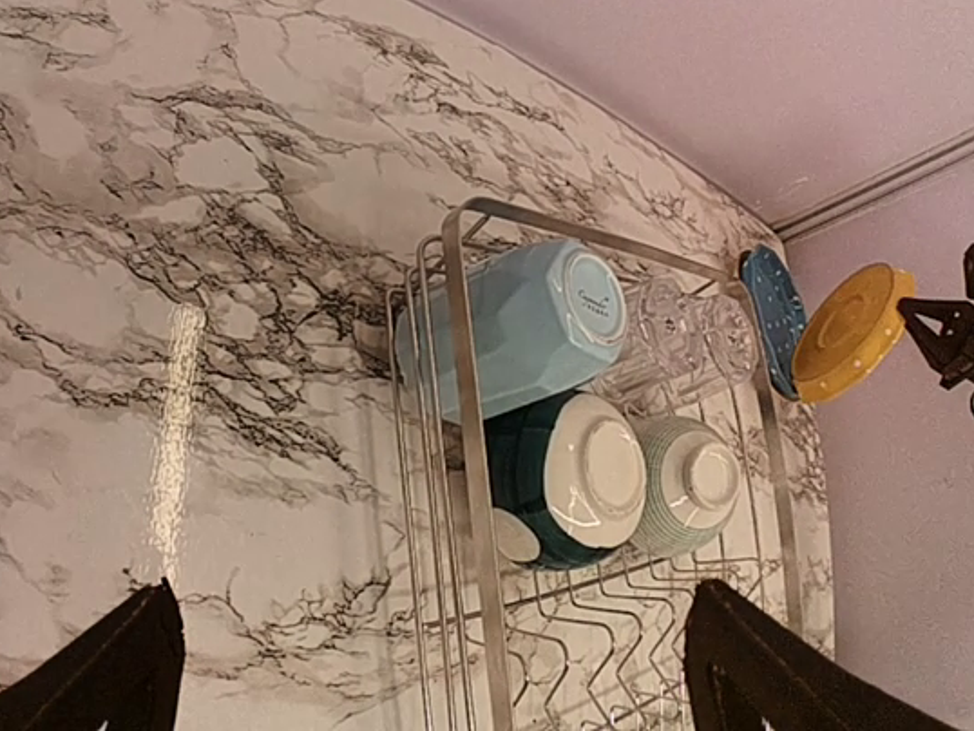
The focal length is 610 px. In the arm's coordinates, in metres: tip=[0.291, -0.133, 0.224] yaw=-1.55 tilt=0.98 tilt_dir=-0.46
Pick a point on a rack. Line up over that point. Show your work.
Rack: pixel (496, 668)
Going straight down, the gripper lands at: (175, 567)
Offset right in the image ≈ 0.117 m
Offset up in the image ≈ -0.041 m
Image right, in the arm's axes = (cos(yaw), sin(yaw)) = (cos(-1.55), sin(-1.55)) = (0.021, -1.000)
Image up, in the arm's axes = (-sin(yaw), cos(yaw)) = (1.000, 0.021)
Move = offset right · image right + offset up · image up = 0.117 · (0.021, -1.000) + (-0.041) · (1.000, 0.021) = (-0.039, -0.118) m
Goal = tip + move = (0.291, -0.133) + (-0.039, -0.118) = (0.252, -0.251) m
Length of the move = √((-0.039)² + (-0.118)²) = 0.124 m
Lined up before the move (within 0.02 m)? 0.124 ≥ 0.02, so no
